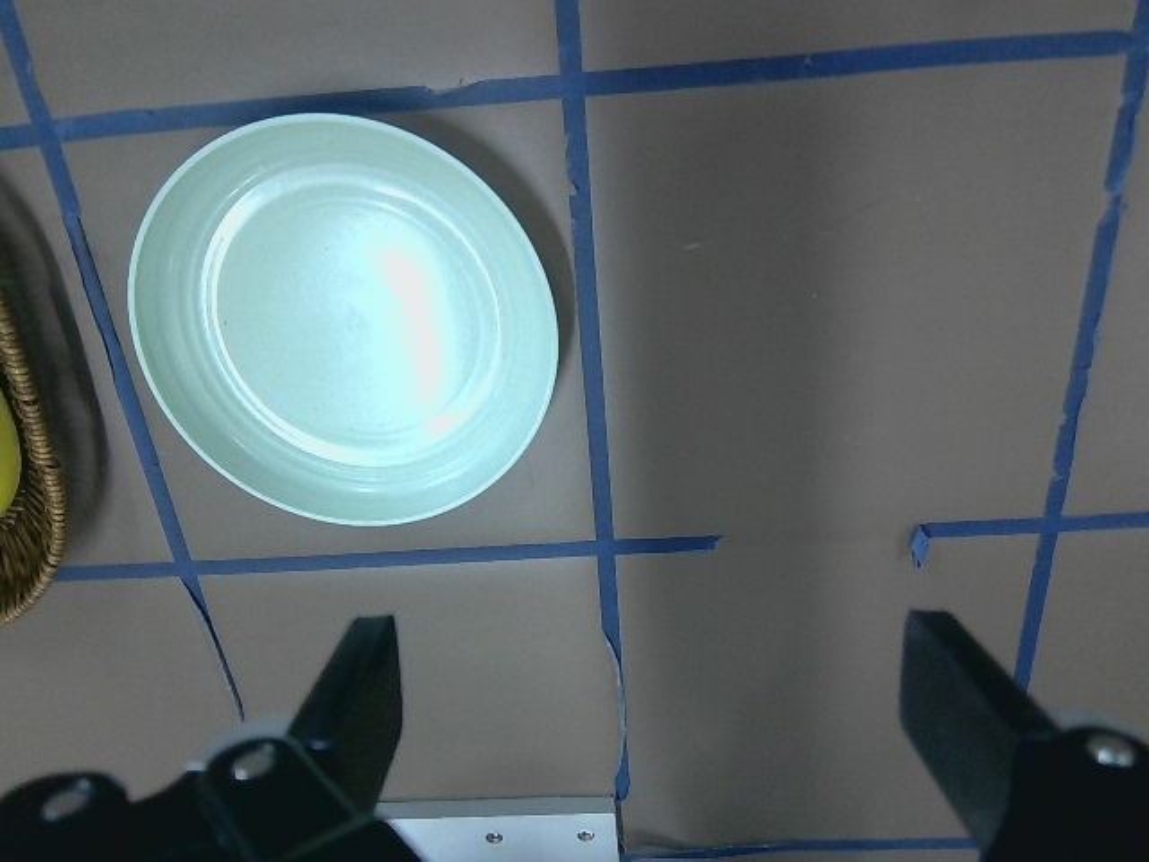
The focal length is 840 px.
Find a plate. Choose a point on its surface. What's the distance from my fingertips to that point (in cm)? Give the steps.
Where the fingertips would meet: at (648, 633), depth ≈ 15.9 cm
Plate: at (342, 306), depth ≈ 39.6 cm
Ahead = object depth - fingertip depth = 39.6 - 15.9 = 23.7 cm
Right of the fingertips ≈ -12.8 cm
Down from the fingertips ≈ -9.7 cm
Total distance = sqrt(ahead^2 + right^2 + down^2) = sqrt(23.7^2 + (-12.8)^2 + (-9.7)^2) = 28.6 cm
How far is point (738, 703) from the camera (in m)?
0.50
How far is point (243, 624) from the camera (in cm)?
48.6
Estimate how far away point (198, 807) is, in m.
0.09
